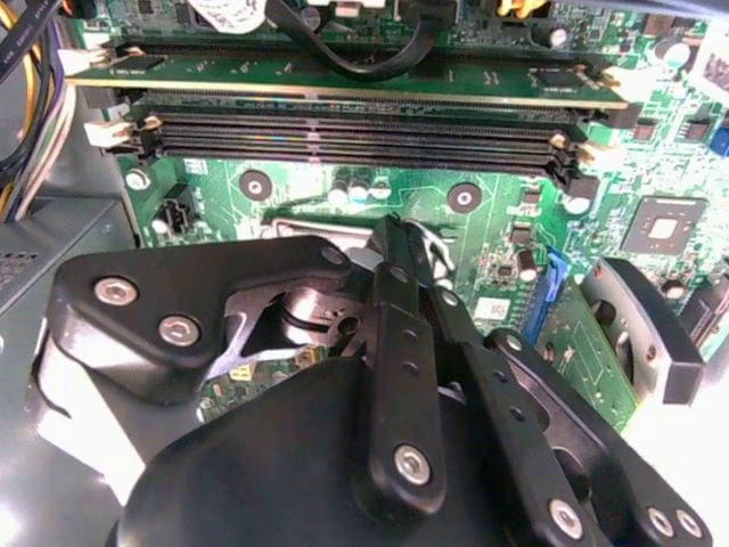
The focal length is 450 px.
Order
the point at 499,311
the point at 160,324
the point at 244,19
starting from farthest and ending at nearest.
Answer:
the point at 499,311 > the point at 244,19 > the point at 160,324

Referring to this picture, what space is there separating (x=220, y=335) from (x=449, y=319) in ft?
0.20

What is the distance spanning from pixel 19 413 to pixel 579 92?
0.18 metres

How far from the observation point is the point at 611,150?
0.13 metres

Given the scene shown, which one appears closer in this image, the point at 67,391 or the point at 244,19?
the point at 67,391

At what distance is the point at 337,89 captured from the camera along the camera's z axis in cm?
10.6

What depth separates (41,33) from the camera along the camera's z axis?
130mm

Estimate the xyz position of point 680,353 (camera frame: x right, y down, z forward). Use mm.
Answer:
(81, 21, 113)

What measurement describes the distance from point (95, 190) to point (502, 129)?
0.16 m

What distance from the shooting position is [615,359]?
0.420ft

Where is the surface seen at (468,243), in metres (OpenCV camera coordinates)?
(0.041, -0.011, 0.174)

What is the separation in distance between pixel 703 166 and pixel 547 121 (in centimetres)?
5.6

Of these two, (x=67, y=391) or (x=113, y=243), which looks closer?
(x=67, y=391)

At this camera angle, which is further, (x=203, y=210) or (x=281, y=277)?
(x=203, y=210)

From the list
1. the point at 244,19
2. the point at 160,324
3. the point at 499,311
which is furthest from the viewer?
the point at 499,311

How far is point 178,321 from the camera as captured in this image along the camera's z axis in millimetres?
72

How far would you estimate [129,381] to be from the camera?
0.07 meters

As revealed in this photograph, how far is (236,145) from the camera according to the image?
0.492 feet

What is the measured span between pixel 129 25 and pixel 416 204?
0.354 ft

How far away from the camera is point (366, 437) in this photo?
2.59 inches

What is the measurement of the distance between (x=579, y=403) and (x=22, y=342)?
0.519 feet

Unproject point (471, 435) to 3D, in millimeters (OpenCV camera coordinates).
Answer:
(20, 30, 82)

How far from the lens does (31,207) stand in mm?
176
